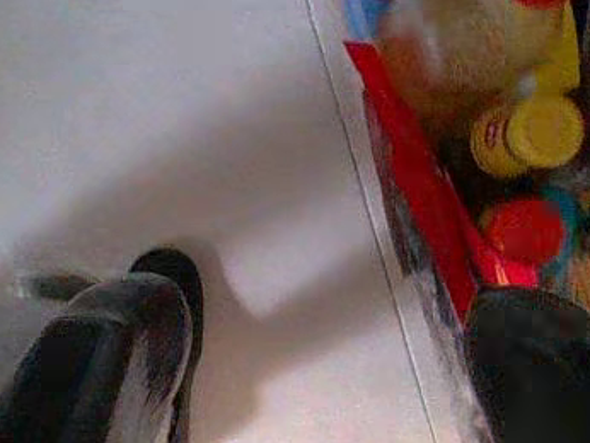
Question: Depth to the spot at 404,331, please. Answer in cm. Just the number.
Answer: 67.3

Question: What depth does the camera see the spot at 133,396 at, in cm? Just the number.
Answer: 7.3

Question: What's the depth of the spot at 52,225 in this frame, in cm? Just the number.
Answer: 63.7

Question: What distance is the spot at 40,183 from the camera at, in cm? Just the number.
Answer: 63.2

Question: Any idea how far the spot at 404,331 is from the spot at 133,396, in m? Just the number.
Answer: 0.619

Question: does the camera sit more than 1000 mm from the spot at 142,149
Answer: no

